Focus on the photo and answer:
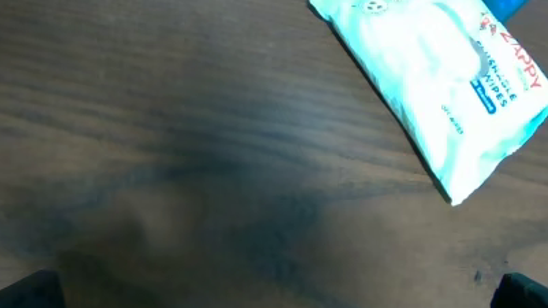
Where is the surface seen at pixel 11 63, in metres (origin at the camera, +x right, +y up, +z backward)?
(-0.116, 0.040, -0.195)

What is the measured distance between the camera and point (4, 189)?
176 millimetres

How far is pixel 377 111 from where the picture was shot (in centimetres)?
22.8

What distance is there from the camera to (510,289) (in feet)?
0.29

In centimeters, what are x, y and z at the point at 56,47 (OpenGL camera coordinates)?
(-10.0, 4.9, -20.2)

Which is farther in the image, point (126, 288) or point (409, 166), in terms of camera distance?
point (409, 166)

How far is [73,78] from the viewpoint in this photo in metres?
0.20

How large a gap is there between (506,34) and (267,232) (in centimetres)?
15.2

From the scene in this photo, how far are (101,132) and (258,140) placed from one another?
0.07 metres

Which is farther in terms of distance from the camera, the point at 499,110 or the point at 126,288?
the point at 499,110

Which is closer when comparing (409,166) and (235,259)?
(235,259)

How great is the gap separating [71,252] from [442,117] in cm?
17.2

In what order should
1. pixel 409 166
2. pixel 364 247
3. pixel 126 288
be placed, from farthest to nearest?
pixel 409 166, pixel 364 247, pixel 126 288

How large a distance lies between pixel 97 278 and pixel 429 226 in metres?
0.15

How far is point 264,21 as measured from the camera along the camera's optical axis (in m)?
0.23

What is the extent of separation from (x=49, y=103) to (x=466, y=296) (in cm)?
20.5

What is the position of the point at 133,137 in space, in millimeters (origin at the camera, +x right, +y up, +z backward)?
(-62, 7, -195)

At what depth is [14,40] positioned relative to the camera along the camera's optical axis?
199 millimetres

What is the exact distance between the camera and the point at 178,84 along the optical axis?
20.9cm

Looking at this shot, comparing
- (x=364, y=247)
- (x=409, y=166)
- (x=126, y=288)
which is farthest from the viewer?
(x=409, y=166)

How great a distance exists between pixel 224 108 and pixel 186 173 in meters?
0.04

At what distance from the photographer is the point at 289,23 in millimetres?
236

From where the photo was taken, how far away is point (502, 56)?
0.690 ft
